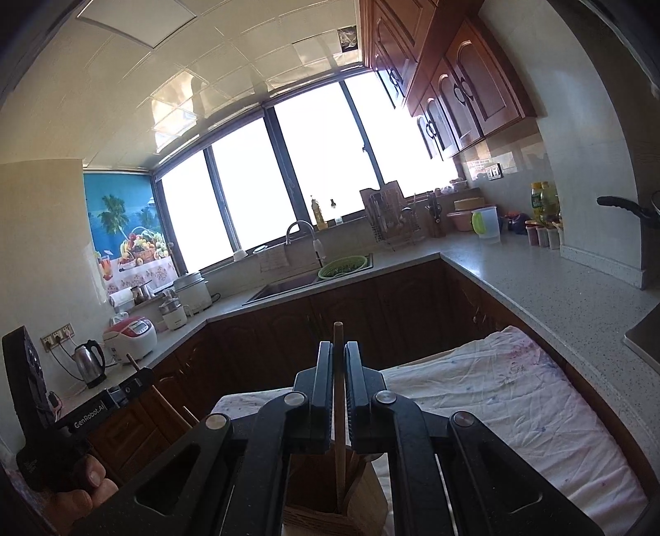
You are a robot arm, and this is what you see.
What depth would a depth sensor at the camera report for pixel [172, 427]? (Unit: cm) Digits only.
Answer:
92
how far past pixel [272, 418] is pixel [149, 267], depth-wise
(Unit: cm) Digits only.
Answer:
171
closer to camera: pixel [319, 337] or pixel [262, 143]?
Answer:
pixel [319, 337]
Estimate how far from the lens pixel [377, 342] is. (Unit: cm) Digits only.
Answer:
135
Straight-line distance, pixel [172, 427] to pixel [149, 267]? (Unit: cm) Digits only.
Answer:
145
What is the distance between the camera and pixel [202, 93]? (Unit: cm) Digits only.
Answer:
123
